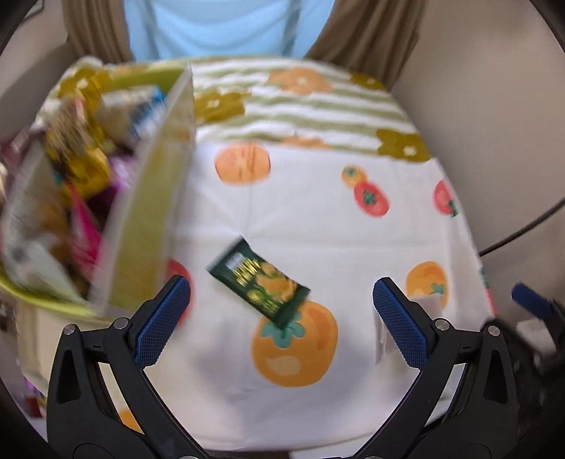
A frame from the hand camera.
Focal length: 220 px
How far off is the surface at (x=315, y=231) from whoever took this picture (centimeters)? Leave out the unit. Answer: 24.8
How far off is the surface at (x=318, y=377) from whoever took this picture (centimeters)? Leave out the unit. Answer: 16.9
How far off is the surface at (x=394, y=149) from whoever took this picture (centimeters)? Leave out the unit. Answer: 63.6
How far off is the surface at (x=179, y=105) from whoever took this picture (centimeters)? Leave out the unit. Answer: 19.2
How far off is the surface at (x=274, y=91) from whoever took this picture (centimeters)? Leave out the unit. Answer: 71.8
How far off is the surface at (x=286, y=288) from whoever took this picture (centimeters)? Leave out the unit. Answer: 20.8
How far away does the surface at (x=320, y=331) sit from the point where this was shot (centimeters)? Leave out the unit. Answer: 19.4
In three-dimensional space, how far apart are the surface at (x=394, y=149) and the surface at (x=315, y=231) (centimeters)? Leave out the unit. Answer: 57.2
